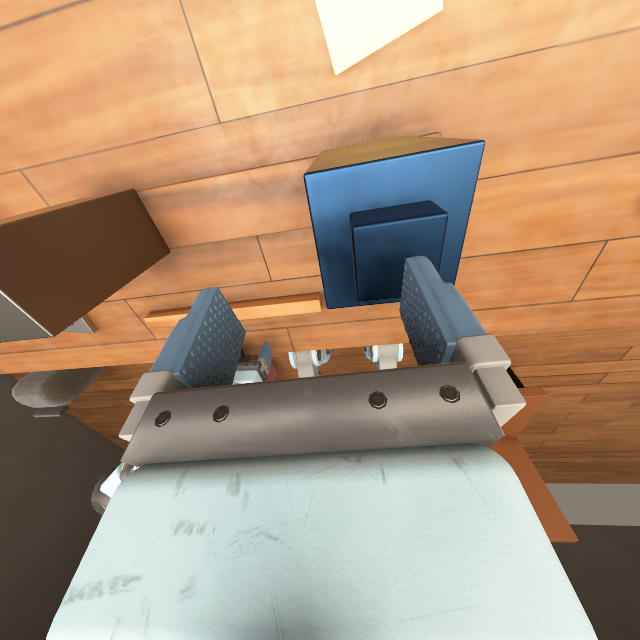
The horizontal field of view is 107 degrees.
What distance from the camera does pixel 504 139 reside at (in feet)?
1.008

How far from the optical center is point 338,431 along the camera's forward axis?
0.057 m

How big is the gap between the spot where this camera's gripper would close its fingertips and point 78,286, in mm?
300

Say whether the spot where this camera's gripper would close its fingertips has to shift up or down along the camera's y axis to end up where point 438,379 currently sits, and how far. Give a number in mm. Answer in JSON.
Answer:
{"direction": "down", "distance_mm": 27}

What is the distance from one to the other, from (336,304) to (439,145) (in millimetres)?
119

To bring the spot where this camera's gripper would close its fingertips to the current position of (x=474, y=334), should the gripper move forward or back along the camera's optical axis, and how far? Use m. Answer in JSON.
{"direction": "back", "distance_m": 0.055}

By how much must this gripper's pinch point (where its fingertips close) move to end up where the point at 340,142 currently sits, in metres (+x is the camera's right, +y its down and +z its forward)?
(0.031, -0.230, 0.187)

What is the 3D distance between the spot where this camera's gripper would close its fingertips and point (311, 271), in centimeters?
32.0

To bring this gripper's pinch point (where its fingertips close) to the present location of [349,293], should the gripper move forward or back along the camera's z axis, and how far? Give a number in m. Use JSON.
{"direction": "forward", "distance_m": 0.056}

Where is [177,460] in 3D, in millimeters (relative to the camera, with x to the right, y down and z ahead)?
(-37, 37, 61)

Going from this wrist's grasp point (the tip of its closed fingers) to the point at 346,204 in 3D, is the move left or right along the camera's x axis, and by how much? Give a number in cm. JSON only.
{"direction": "right", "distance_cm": 2.0}

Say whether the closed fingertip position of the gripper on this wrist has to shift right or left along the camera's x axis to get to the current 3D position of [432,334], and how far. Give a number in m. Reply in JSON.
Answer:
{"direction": "right", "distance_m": 0.046}

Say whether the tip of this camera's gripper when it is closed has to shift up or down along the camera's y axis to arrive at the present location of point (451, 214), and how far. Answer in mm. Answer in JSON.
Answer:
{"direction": "up", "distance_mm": 55}

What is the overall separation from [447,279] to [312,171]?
0.120 m

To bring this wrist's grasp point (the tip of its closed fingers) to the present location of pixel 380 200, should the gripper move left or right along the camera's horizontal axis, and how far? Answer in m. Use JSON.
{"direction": "right", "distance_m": 0.040}

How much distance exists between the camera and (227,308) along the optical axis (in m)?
0.129

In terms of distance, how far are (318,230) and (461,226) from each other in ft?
0.302

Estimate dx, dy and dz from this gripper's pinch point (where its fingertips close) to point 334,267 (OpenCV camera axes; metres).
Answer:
(0.014, -0.028, 0.042)

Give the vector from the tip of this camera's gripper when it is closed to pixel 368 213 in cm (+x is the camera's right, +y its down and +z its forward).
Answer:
(3.2, -5.2, 0.9)

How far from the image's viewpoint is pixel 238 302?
0.485 m
